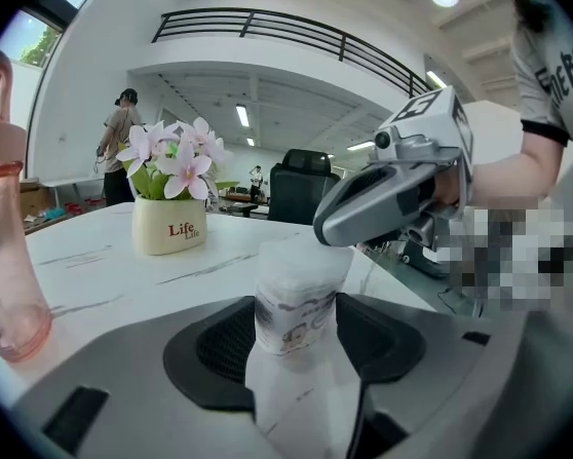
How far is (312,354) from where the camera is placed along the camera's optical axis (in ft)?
0.365

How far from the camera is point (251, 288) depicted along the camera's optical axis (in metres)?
0.182

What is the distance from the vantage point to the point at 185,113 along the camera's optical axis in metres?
2.888

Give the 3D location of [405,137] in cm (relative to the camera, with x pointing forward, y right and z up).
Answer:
(11.1, 11.4, 8.9)

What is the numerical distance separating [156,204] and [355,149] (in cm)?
476.5

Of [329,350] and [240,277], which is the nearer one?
[329,350]

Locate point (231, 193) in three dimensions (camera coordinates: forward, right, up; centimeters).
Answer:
(541.6, -201.0, 130.1)

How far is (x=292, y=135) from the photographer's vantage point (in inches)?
164.94

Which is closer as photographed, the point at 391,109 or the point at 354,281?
the point at 354,281

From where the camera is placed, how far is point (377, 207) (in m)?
0.089

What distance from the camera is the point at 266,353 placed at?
0.109m

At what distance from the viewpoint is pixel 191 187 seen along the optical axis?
16.3cm

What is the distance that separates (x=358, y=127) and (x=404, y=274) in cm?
314.2

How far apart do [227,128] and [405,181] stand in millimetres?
5705

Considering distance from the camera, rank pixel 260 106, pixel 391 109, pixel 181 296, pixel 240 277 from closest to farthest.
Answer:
pixel 181 296, pixel 240 277, pixel 391 109, pixel 260 106

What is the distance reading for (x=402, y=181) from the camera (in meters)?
0.088

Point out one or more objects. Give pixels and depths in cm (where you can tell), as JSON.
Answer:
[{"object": "cream flower pot", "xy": [170, 233], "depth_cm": 20.6}, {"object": "cotton swab container", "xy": [295, 309]}]

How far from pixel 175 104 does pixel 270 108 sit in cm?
214.4
